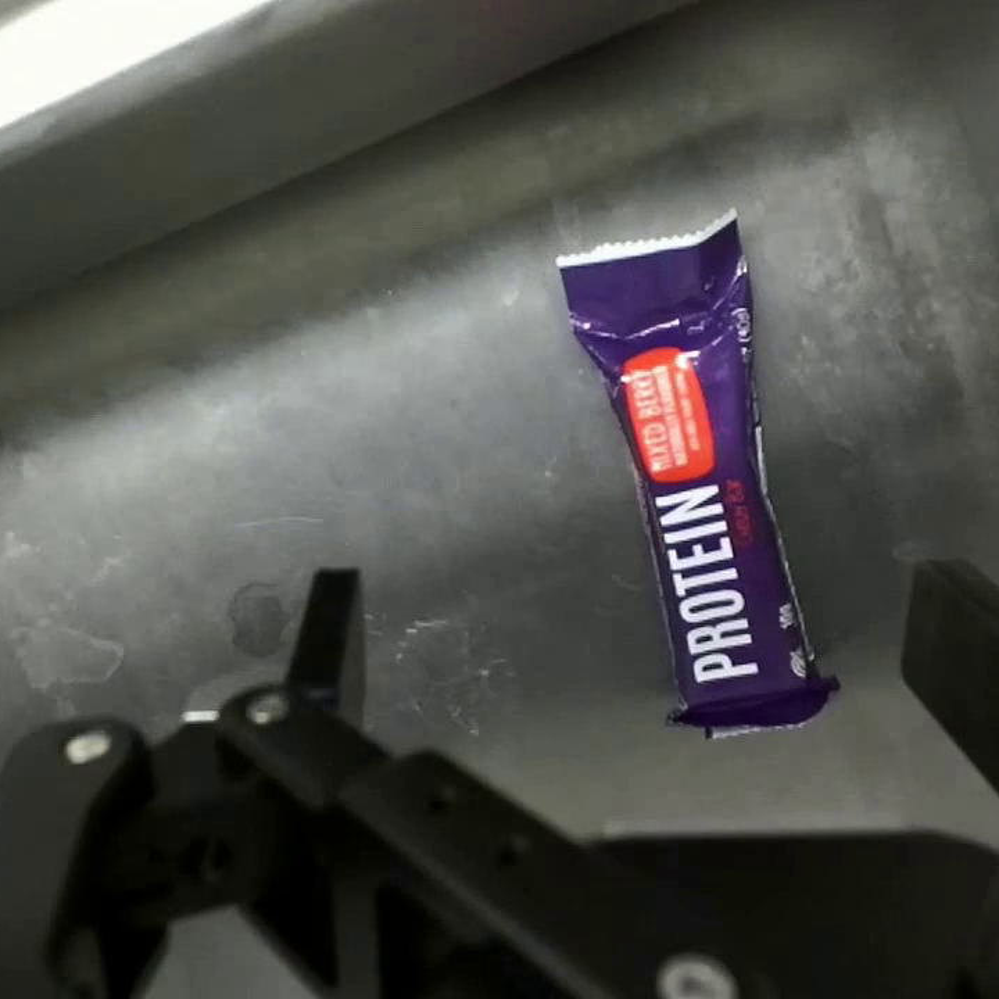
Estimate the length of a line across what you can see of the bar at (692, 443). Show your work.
Physical size ~ 14.0 cm
Opposite edges: (646, 243), (758, 728)
Size in pixels = sqrt((758 - 646)**2 + (728 - 243)**2) = 498 px
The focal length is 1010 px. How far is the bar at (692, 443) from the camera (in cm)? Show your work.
Depth = focal length * physical size / size in pixels = 1010 * 14.0 / 498 = 28.4 cm
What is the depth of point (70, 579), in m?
0.32
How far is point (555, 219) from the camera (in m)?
0.28
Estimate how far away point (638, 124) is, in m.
0.27
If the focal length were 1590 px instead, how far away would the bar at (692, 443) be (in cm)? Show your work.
Depth = focal length * physical size / size in pixels = 1590 * 14.0 / 498 = 44.7 cm
